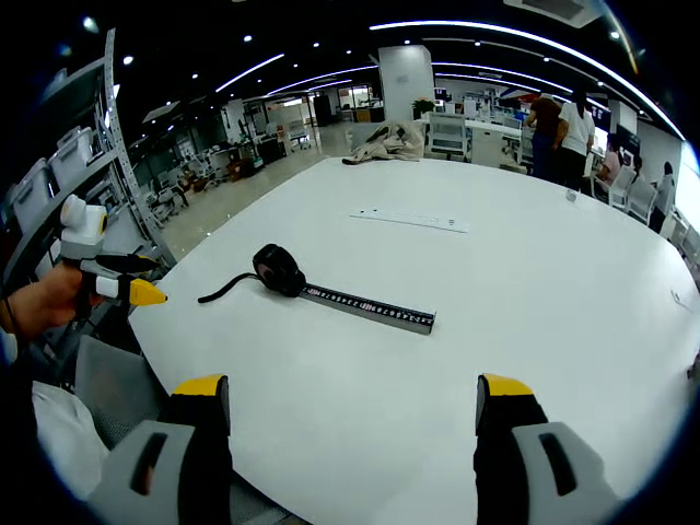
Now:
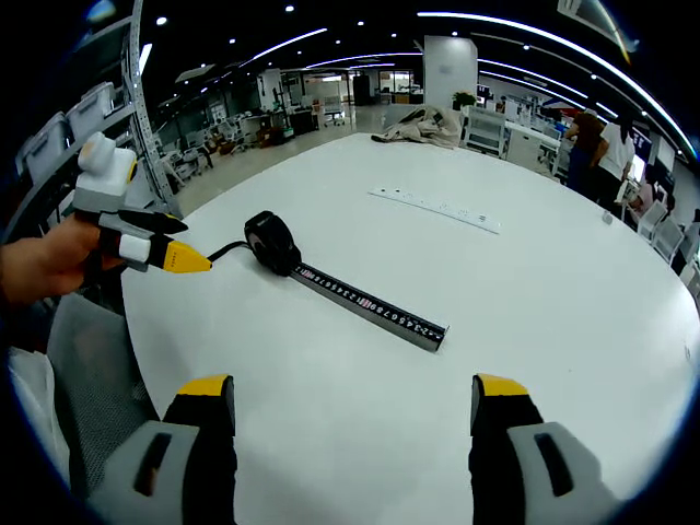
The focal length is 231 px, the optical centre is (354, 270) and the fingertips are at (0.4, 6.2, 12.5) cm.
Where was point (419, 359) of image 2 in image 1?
[414, 344]
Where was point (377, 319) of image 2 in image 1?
[378, 317]
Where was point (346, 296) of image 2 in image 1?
[350, 304]
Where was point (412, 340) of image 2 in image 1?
[408, 328]
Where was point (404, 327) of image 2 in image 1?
[400, 319]
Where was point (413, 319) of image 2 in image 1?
[407, 312]
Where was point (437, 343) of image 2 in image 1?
[429, 327]
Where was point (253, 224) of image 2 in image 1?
[261, 257]
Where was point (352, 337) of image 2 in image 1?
[355, 335]
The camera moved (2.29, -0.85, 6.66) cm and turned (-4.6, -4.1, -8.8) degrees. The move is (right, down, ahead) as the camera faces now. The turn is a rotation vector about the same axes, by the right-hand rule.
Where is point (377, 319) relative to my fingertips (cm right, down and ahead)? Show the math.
Match in image 1: (378, 317)
Lens distortion: small
With the camera's turn undone = (378, 317) rotated by (4.6, 4.1, 8.8) degrees = (388, 303)
Shift in y = 303 - 319 = -16 px
Pixels from centre = 303 - 270 = 33 px
Depth = (focal length * move down - pixels from centre * move ahead) / shift = (231 * (-0.85) - 33 * 6.66) / (-16) = (-196.35 - 219.78) / (-16) = -416.13 / (-16) = 26.0 cm
Right of the camera ~ 2.7 cm
Down from the camera ~ 5.7 cm
From the fingertips = (right, down, depth) - fingertips = (2.7, 5.7, 26.0) - (0.4, 6.2, 12.5) = (2.3, -0.5, 13.5) cm
If I closed now, would that point be between the fingertips? no
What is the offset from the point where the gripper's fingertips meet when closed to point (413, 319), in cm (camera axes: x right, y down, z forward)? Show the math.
Match in image 1: (407, 312)
Lens distortion: small
With the camera's turn undone = (407, 312) rotated by (4.6, 4.1, 8.8) degrees = (418, 303)
Shift in y = 303 - 319 = -16 px
Pixels from centre = 303 - 270 = 33 px
Depth = (focal length * move down - pixels from centre * move ahead) / shift = (231 * (-0.85) - 33 * 6.66) / (-16) = (-196.35 - 219.78) / (-16) = -416.13 / (-16) = 26.0 cm
Right of the camera ~ 7.0 cm
Down from the camera ~ 5.8 cm
From the fingertips = (right, down, depth) - fingertips = (7.0, 5.8, 26.0) - (0.4, 6.2, 12.5) = (6.6, -0.4, 13.5) cm
If I closed now, would that point be between the fingertips? no
